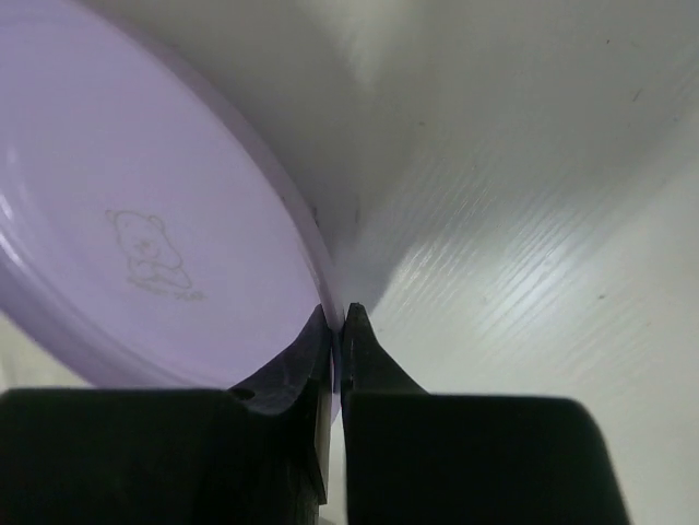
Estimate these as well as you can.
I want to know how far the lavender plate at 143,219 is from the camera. Measured from the camera, the lavender plate at 143,219 is 168 mm away.
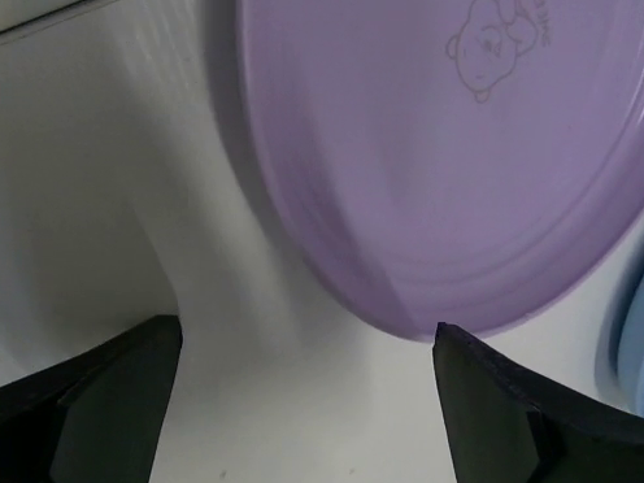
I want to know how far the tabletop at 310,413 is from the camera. Measured from the camera, the tabletop at 310,413 is 191 mm away.
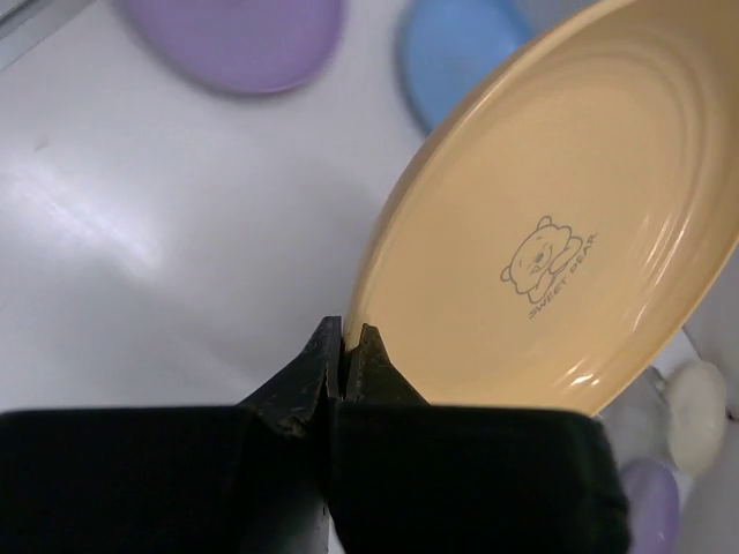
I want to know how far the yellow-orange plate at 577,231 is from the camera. Measured from the camera, the yellow-orange plate at 577,231 is 185 mm away.
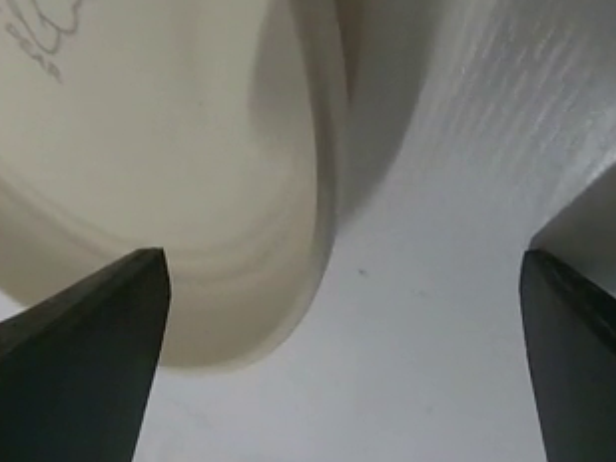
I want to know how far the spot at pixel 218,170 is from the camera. Measured from the camera, the spot at pixel 218,170 is 178 mm away.
